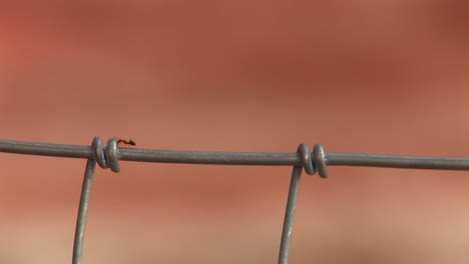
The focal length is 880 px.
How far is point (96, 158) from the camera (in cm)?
21.3
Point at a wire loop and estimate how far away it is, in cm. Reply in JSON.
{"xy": [113, 155], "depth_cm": 21.2}
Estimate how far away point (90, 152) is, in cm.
21.3
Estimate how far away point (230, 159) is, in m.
0.210
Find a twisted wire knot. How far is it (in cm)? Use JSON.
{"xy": [314, 160], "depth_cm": 20.9}
